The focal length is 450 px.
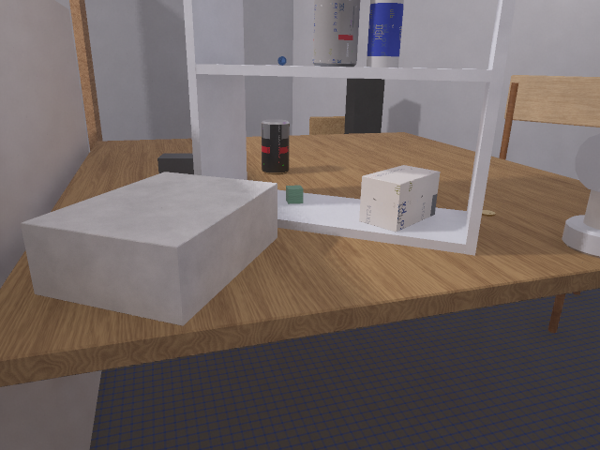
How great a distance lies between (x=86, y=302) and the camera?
0.48 meters

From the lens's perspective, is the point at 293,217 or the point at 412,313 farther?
the point at 293,217

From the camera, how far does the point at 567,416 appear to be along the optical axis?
120.4 centimetres

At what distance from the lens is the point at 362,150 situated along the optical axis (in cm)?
139.5

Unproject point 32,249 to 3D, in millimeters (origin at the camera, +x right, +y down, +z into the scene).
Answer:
(-285, 26, 480)

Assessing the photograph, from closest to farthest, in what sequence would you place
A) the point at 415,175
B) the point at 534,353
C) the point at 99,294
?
the point at 99,294 < the point at 415,175 < the point at 534,353

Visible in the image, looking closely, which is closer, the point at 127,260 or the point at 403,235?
the point at 127,260

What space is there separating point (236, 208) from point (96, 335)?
201 mm

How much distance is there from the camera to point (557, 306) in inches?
61.16

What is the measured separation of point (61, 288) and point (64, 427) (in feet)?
1.74

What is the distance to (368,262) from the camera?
0.60m

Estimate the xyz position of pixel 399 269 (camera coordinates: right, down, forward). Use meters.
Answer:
(0.129, 0.057, 0.581)

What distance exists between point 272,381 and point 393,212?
83.8 centimetres

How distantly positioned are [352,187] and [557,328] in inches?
43.23

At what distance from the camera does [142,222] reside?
0.48m

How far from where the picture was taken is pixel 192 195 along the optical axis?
0.58 meters

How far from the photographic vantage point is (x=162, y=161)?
0.91 m
